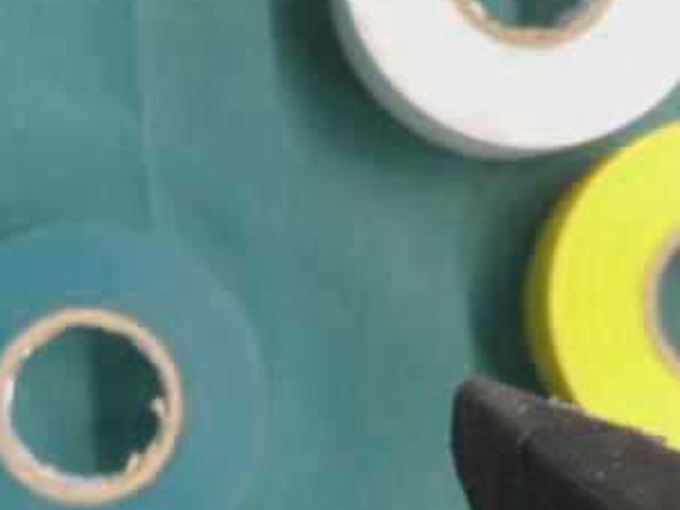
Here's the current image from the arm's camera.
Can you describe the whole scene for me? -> Three rolls of tape lie on a teal cloth-like surface: a blue one at the lower left, a white one at the top and a yellow one on the right. Each is partly cut off by the edge of the picture. A dark gripper finger reaches in from the lower right, near the yellow roll.
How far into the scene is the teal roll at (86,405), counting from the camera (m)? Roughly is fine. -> 0.30
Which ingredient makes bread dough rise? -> Yeast
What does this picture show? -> It shows blue, white and yellow rolls of tape on a teal surface, with a dark gripper finger in the lower right corner.
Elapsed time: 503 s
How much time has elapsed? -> 503 seconds
